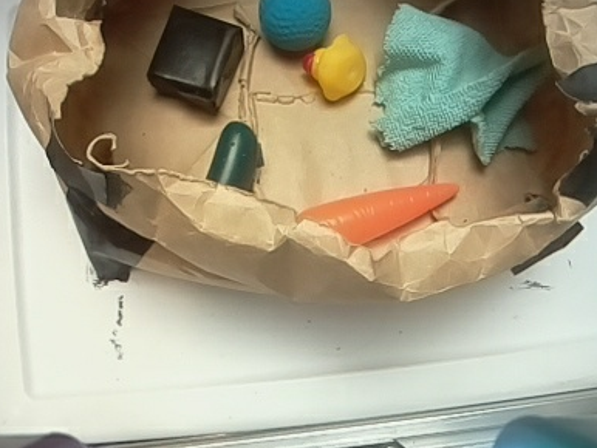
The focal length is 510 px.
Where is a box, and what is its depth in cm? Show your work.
Pixel: (195, 56)
Endpoints: (180, 99), (213, 17)
Size in the image = sqrt((213 - 180)**2 + (99 - 17)**2) = 88 px
Actual size ~ 4.9 cm
Depth = focal length * actual size / size in the image = 510 * 4.9 / 88 = 28.4 cm
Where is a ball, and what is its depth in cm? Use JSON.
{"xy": [296, 11], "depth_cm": 27.2}
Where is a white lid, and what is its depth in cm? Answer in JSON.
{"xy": [319, 332], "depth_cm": 29.5}
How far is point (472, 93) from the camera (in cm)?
26.6
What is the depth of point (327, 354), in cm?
29.4
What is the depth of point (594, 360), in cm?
29.0
